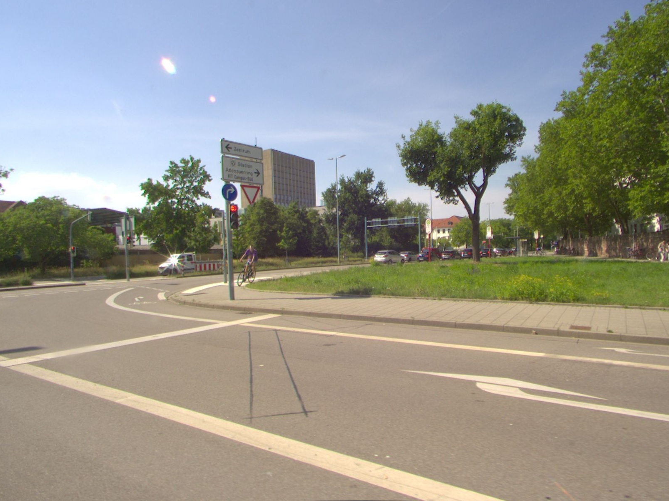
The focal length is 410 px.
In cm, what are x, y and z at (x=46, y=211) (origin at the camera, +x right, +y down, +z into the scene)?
(-2876, -372, 4314)

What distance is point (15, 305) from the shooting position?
585 inches

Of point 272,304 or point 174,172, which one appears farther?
point 174,172

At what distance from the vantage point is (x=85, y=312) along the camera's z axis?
12992 mm

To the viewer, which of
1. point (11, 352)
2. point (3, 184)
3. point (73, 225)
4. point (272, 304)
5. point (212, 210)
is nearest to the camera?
point (11, 352)

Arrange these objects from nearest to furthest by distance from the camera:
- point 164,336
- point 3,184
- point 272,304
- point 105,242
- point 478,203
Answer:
point 164,336, point 272,304, point 478,203, point 105,242, point 3,184

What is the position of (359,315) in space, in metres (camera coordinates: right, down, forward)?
(0.63, 1.55, 10.08)

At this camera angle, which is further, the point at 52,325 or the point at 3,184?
the point at 3,184

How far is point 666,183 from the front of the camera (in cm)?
2848

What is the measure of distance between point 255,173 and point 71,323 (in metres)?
7.07

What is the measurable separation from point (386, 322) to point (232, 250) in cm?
6952

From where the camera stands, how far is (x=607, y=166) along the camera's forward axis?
30859 millimetres

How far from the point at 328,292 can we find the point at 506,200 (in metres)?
57.2

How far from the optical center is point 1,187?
202 ft

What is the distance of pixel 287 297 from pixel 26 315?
24.4ft

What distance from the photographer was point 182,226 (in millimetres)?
53284

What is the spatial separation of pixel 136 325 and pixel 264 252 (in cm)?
6180

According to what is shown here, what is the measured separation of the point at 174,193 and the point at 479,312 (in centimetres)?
5508

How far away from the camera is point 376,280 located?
16223 mm

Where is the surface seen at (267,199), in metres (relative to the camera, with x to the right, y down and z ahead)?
(-11.43, -8.43, 71.81)

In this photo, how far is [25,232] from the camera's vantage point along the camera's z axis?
41.1 meters

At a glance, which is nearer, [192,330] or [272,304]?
[192,330]

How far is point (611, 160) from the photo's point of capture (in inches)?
1212
